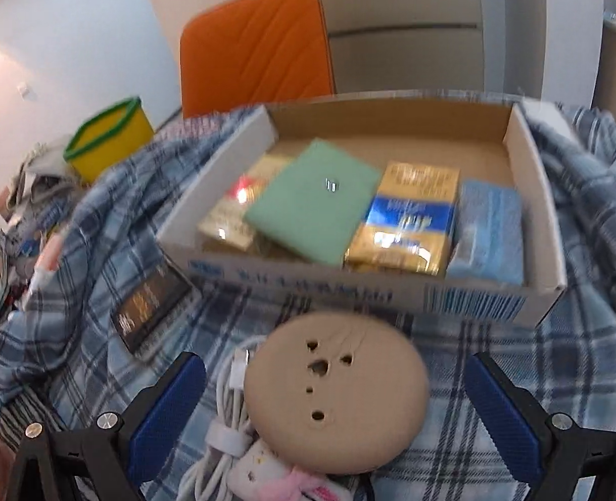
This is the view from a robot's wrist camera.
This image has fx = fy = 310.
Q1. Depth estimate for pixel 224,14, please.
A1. 16.8 inches

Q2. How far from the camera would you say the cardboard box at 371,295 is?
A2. 5.9 inches

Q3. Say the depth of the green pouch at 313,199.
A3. 8.0 inches

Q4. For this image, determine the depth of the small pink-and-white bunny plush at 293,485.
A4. 3.8 inches

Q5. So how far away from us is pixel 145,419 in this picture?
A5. 2.6 inches

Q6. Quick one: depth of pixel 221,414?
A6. 5.4 inches

